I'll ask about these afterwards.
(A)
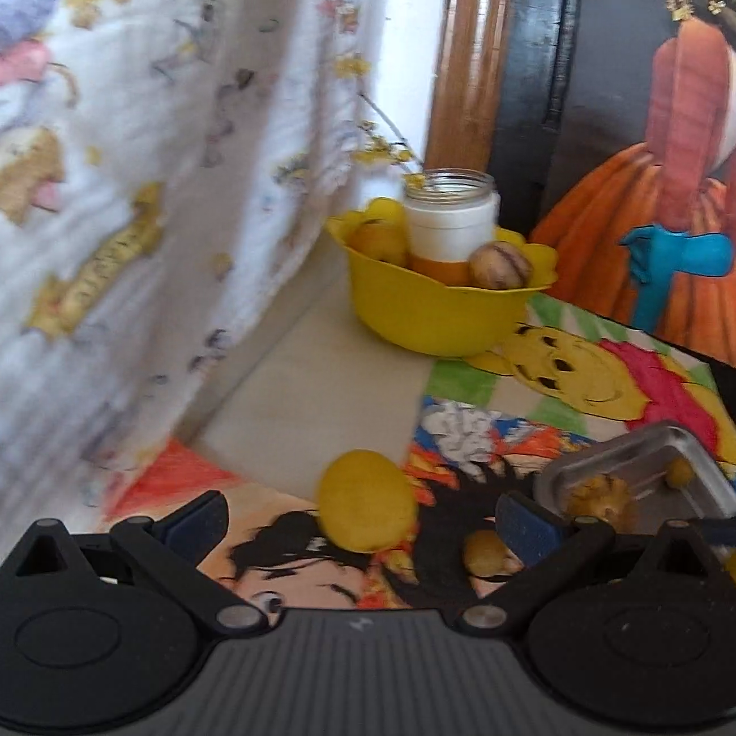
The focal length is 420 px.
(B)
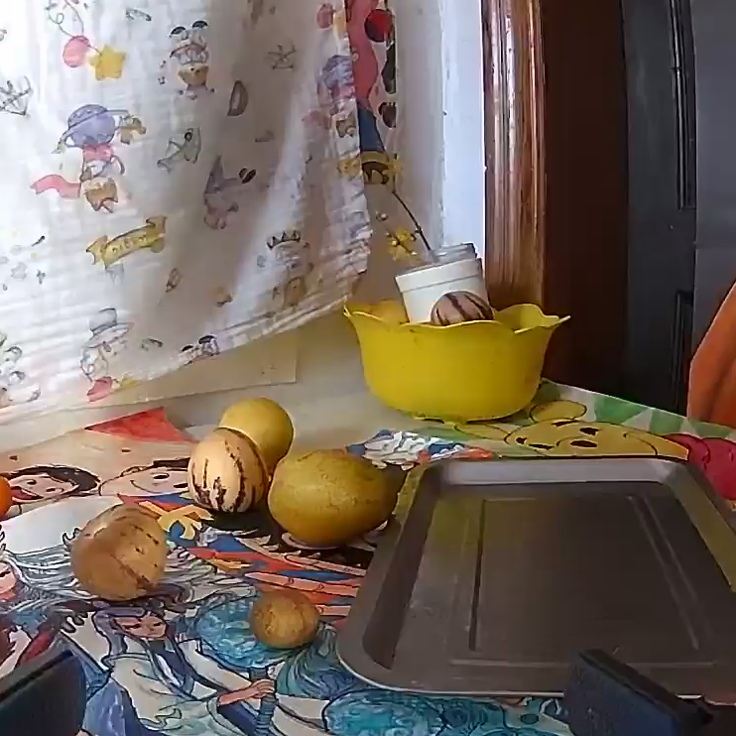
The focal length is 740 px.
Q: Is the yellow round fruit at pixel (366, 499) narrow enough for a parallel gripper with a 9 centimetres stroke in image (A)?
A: Yes.
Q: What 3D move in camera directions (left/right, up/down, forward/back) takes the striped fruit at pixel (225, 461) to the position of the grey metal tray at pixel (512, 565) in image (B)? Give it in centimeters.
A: 16.3 to the right; 5.7 down; 6.7 back
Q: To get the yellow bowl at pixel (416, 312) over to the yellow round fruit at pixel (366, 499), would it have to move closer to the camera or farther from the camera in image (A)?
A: closer
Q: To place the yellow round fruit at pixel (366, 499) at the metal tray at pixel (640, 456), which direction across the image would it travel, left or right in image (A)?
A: right
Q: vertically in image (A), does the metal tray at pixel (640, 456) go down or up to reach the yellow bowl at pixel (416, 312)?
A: up
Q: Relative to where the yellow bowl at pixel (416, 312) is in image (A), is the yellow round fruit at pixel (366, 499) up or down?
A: down
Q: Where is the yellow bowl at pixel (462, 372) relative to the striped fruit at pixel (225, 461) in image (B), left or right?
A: right
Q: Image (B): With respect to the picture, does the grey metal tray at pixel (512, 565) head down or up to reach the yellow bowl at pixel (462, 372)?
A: up
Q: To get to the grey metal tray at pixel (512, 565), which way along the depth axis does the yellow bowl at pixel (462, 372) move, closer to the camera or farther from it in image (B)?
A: closer
